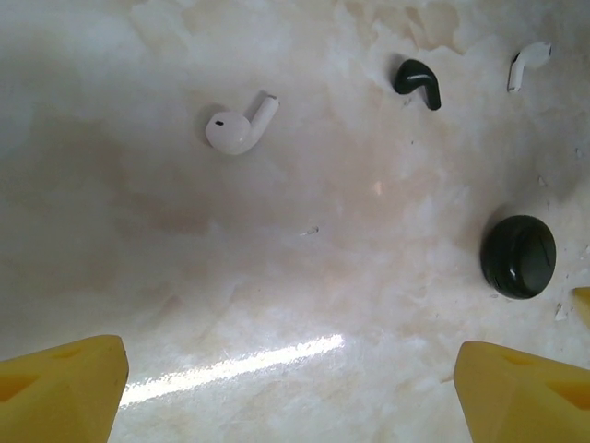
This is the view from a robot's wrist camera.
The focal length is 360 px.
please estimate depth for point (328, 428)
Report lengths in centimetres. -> 16.7
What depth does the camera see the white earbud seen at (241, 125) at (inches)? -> 5.2
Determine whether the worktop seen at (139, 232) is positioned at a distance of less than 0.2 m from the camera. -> Yes.
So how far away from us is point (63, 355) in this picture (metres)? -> 0.073
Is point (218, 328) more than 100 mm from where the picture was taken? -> Yes.
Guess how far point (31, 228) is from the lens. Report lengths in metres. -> 0.112
